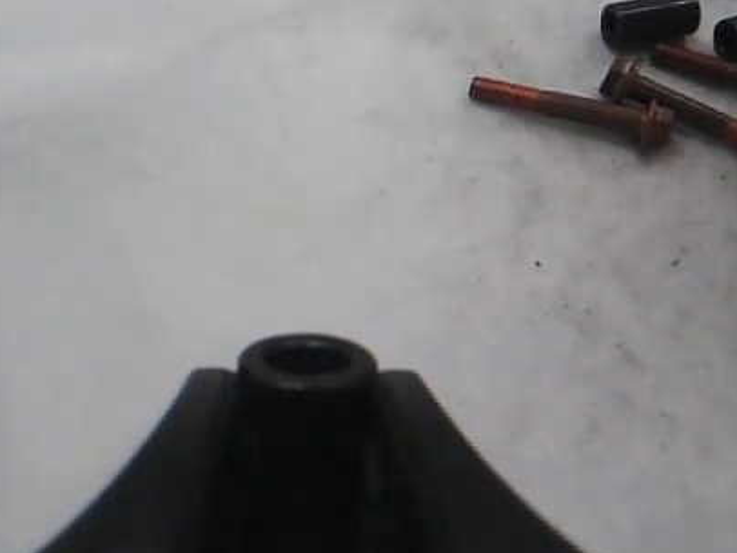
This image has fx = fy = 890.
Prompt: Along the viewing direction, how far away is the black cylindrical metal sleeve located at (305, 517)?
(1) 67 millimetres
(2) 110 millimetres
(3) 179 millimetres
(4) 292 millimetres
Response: 2

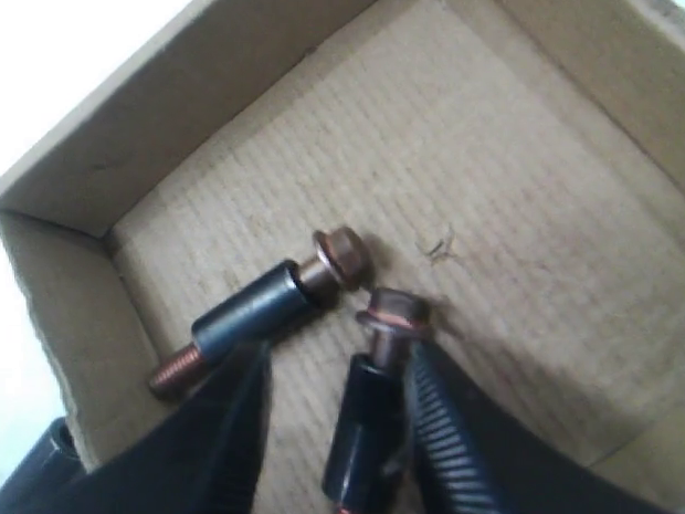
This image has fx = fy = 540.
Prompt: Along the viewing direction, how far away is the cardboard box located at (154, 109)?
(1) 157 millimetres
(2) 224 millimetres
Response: 1

